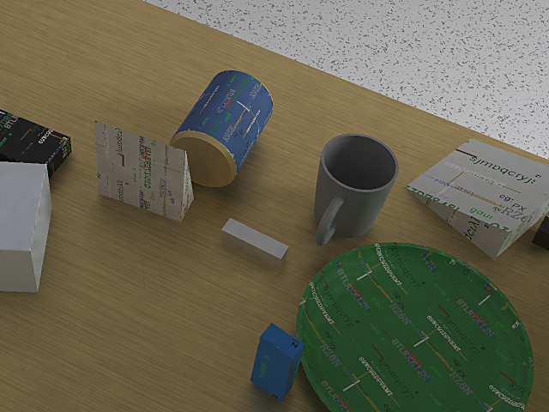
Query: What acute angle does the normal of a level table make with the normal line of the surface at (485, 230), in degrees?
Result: 90
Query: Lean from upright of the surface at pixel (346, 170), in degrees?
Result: 5
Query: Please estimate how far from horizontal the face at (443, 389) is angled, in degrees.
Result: 0
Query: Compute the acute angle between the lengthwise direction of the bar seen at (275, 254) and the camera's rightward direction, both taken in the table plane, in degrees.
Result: 27
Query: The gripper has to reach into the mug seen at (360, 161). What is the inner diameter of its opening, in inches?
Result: 2.8
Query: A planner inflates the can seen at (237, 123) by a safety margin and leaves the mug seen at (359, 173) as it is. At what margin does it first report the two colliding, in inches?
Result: 3.0
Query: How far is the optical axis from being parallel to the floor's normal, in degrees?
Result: 40
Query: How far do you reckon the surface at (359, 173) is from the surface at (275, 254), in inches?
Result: 5.2
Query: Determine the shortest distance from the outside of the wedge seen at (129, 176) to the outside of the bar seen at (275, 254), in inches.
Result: 1.7
